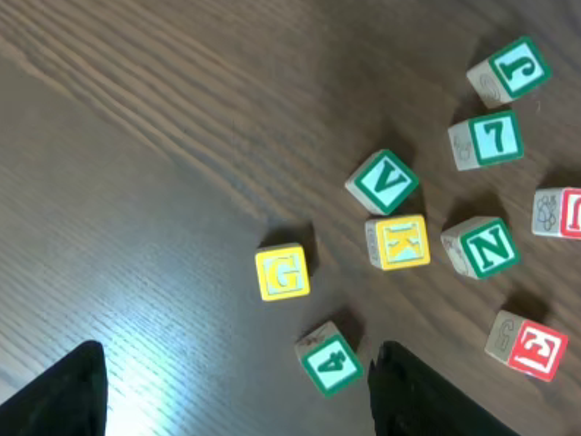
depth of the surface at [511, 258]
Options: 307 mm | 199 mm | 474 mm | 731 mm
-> 307 mm
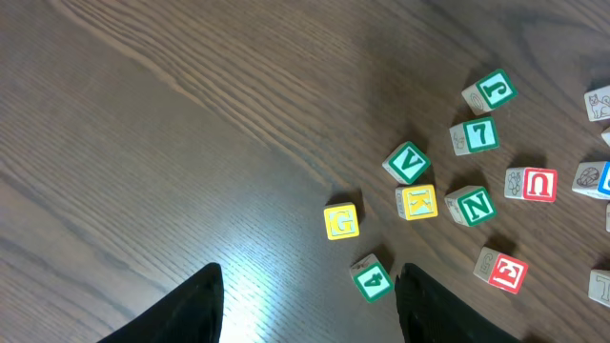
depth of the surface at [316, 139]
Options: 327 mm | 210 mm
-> 327 mm
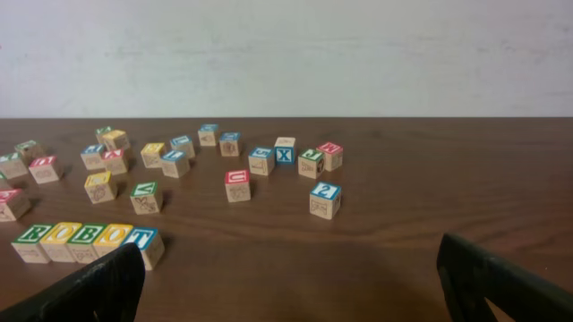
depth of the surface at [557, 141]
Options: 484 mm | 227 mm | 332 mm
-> 484 mm
